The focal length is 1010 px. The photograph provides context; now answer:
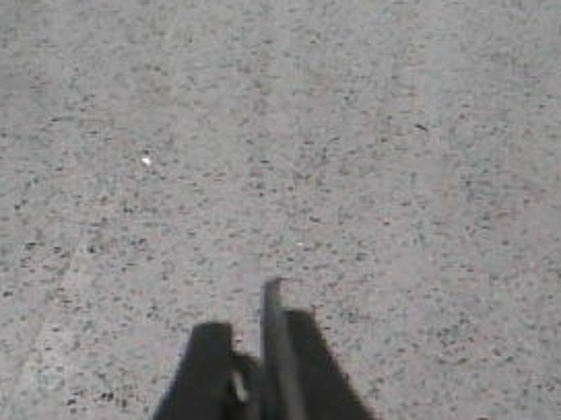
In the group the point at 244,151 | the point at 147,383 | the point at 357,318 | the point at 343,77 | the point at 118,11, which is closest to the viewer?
the point at 147,383

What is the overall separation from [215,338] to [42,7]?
41.9cm

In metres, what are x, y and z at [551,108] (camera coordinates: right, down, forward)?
(0.119, -0.045, 0.449)

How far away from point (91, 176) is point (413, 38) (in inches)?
7.12

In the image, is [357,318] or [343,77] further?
[343,77]

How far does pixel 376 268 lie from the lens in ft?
1.202

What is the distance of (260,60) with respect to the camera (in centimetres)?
46.7

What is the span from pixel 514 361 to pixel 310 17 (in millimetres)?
224

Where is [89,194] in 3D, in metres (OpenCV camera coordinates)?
(-0.073, -0.006, 0.388)

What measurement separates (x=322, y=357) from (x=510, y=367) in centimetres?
24.4

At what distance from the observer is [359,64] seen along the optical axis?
1.535ft

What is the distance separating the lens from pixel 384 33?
0.490 m

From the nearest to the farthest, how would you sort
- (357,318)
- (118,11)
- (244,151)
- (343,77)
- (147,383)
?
(147,383) < (357,318) < (244,151) < (343,77) < (118,11)

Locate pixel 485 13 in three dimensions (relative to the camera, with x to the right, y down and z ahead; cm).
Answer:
(10.3, -9.9, 51.0)

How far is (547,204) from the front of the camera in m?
0.398

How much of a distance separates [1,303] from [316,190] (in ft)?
0.417

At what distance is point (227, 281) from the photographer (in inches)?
14.06

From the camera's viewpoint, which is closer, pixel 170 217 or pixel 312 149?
pixel 170 217

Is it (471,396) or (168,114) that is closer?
(471,396)

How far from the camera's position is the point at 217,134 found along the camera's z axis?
1.381 feet

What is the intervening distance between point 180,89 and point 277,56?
2.08 inches

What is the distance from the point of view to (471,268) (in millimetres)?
369

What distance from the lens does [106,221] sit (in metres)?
0.378
